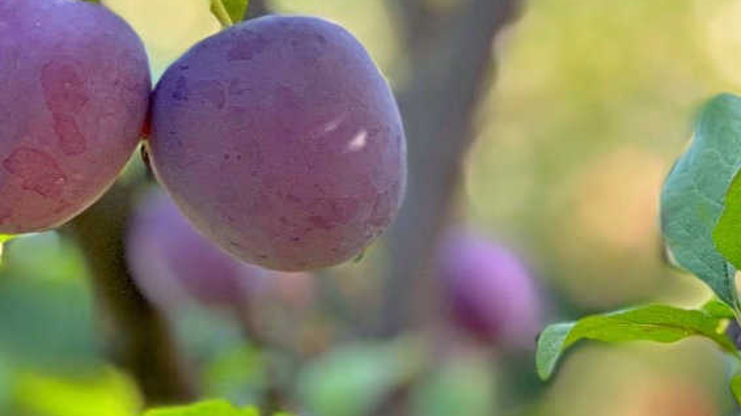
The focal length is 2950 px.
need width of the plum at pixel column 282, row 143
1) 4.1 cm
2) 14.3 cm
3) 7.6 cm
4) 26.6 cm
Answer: 1
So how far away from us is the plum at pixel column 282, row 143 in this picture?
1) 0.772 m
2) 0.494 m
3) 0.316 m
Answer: 2
